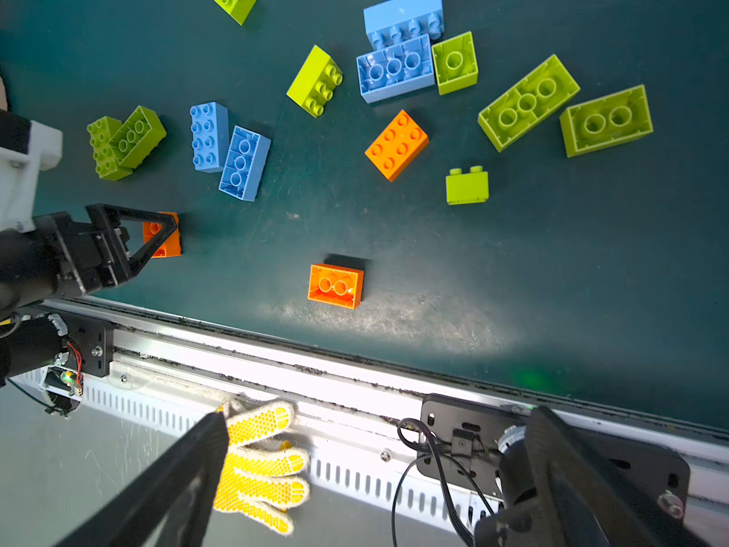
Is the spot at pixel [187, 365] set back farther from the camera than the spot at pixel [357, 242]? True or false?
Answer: true
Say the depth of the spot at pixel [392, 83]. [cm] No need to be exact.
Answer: It's roughly 26 centimeters from the lens.
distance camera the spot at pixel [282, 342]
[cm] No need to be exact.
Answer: About 34 centimeters from the camera.
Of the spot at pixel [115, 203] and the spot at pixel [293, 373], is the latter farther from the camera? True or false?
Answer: false
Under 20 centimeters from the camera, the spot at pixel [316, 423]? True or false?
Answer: false
